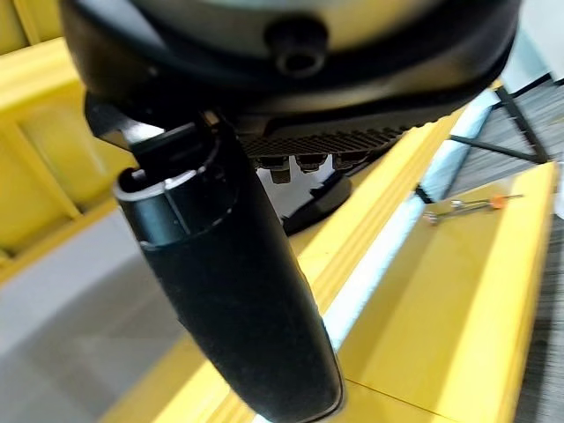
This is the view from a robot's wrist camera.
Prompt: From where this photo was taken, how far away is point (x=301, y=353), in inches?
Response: 3.1 in

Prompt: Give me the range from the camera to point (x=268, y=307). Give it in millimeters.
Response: 68 mm

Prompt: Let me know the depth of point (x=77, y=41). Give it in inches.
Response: 2.0 in

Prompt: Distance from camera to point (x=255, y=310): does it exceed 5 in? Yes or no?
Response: No

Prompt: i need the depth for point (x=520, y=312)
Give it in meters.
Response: 0.525 m

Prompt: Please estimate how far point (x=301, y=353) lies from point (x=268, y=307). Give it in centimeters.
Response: 2.3 cm

